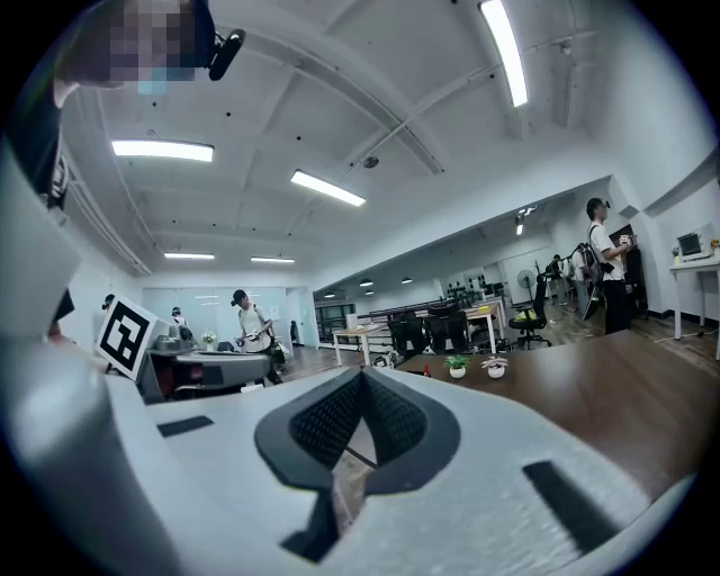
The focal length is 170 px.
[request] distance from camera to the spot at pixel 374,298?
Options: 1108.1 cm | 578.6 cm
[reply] 578.6 cm
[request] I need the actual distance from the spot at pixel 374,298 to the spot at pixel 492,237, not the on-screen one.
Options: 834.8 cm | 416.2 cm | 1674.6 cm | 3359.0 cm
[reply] 416.2 cm
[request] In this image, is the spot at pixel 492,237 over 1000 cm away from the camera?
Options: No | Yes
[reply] No
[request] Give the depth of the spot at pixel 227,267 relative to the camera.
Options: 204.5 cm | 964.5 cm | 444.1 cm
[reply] 444.1 cm
